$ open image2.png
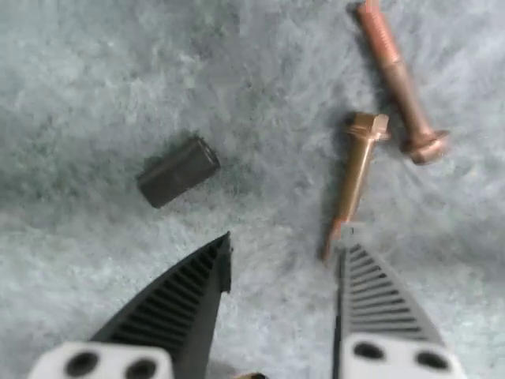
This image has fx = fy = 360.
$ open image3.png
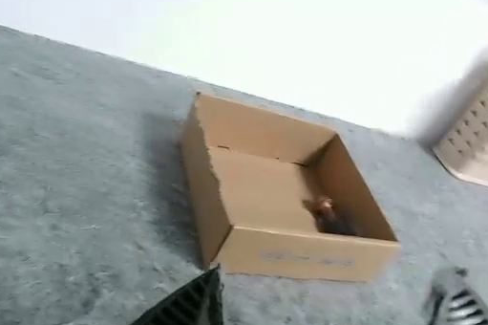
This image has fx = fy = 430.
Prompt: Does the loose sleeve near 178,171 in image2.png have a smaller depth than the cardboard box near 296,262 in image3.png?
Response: Yes.

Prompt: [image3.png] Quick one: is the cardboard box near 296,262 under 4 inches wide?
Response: No.

